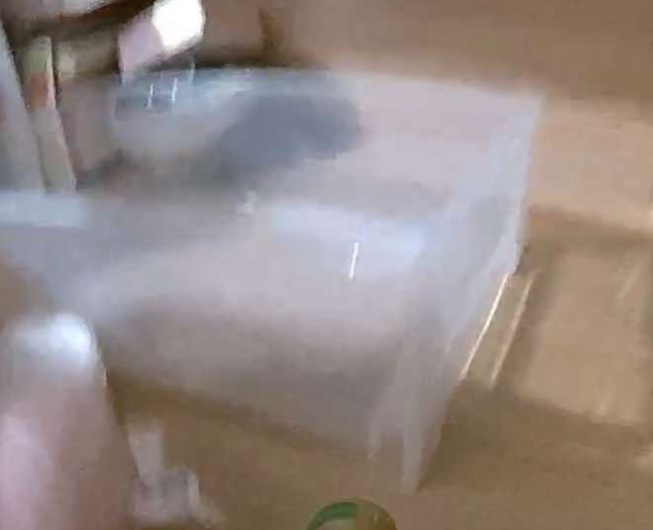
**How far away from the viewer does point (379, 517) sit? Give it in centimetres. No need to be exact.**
12

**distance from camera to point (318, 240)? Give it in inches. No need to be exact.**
6

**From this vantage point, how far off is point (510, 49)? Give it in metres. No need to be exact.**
0.36

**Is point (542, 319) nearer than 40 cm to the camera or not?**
yes

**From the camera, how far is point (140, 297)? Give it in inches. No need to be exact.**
7

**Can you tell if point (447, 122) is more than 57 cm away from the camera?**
no

